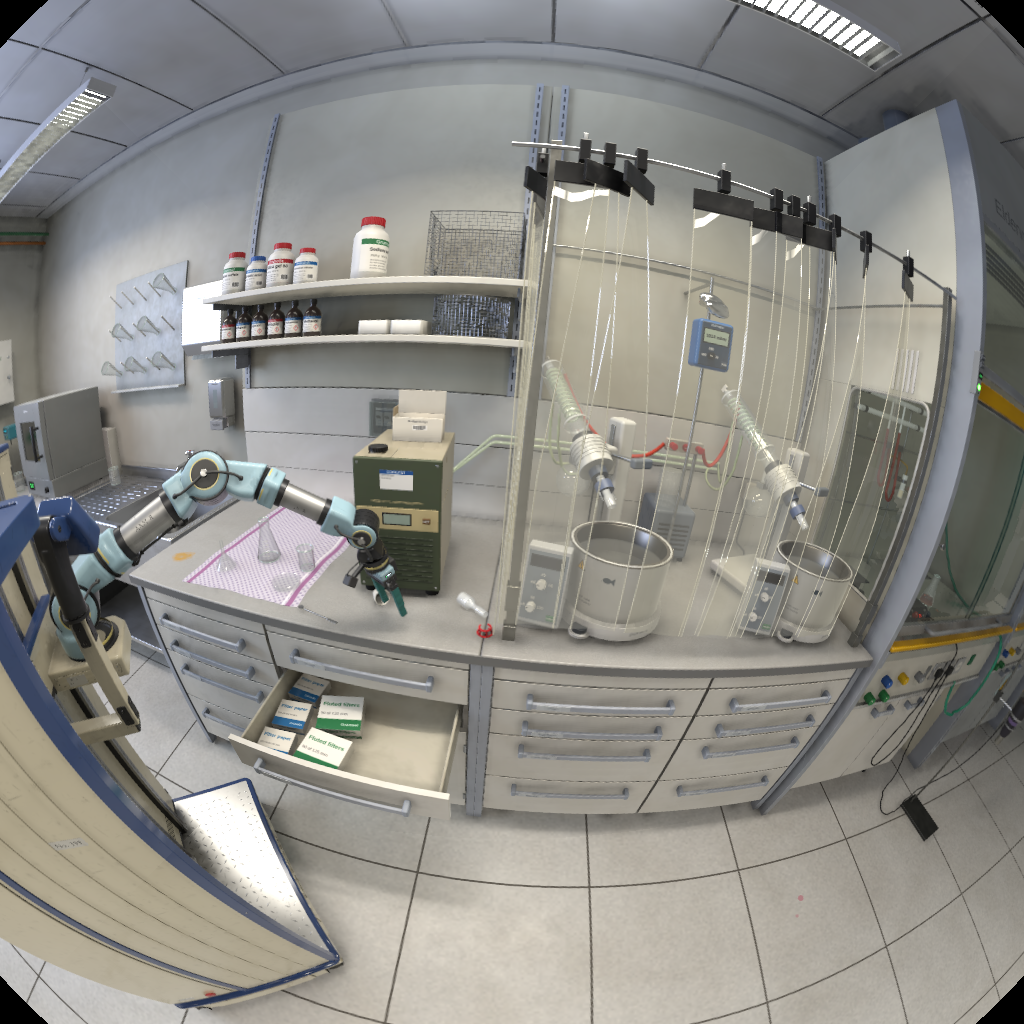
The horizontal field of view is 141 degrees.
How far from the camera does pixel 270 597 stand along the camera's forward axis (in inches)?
40.34

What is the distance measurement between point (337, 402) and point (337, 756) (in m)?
1.28

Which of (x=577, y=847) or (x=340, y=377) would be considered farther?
(x=340, y=377)

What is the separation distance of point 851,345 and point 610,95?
4.362ft

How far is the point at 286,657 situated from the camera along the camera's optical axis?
103.6cm

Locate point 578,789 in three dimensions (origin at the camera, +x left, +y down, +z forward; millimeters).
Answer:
(-225, 939, 1181)

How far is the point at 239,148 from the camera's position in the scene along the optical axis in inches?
44.98

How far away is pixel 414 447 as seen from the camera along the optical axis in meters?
1.10

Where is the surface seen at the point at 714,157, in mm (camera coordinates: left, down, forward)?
(-787, -1377, 1063)

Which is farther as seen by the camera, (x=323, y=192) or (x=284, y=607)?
(x=323, y=192)

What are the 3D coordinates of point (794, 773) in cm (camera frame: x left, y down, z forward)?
(-109.3, 101.2, 112.4)

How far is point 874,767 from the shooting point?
1.30m

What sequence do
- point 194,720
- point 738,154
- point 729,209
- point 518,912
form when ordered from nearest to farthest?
1. point 729,209
2. point 518,912
3. point 738,154
4. point 194,720

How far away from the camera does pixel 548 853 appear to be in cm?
115.3

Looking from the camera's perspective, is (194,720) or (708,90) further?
(194,720)

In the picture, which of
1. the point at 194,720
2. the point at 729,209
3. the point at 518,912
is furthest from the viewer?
the point at 194,720

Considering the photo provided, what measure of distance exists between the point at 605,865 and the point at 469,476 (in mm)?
1595

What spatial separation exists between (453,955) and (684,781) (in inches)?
38.69

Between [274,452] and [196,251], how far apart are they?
46.15 inches

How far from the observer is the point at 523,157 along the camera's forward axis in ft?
3.75

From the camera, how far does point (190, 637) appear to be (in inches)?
41.99

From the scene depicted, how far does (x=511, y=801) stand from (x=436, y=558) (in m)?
0.94

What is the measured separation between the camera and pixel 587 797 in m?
1.15
